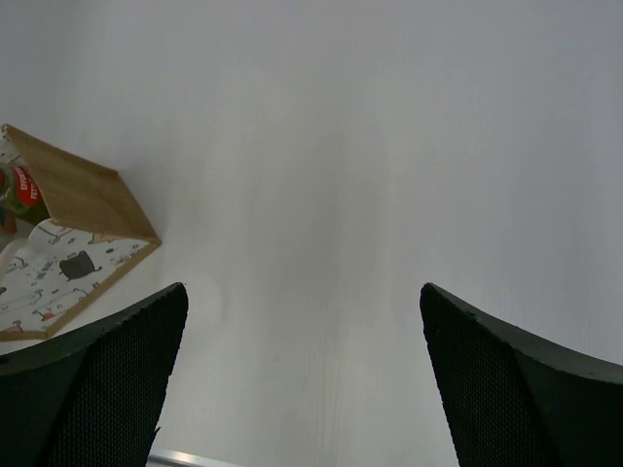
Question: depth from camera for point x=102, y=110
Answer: Approximately 58.5 centimetres

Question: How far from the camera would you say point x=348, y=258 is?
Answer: Approximately 45.4 centimetres

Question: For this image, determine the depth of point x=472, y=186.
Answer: Approximately 43.5 centimetres

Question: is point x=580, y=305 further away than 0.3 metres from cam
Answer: Yes

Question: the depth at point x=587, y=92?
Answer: Approximately 42.4 centimetres

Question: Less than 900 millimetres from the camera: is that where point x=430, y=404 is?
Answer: Yes

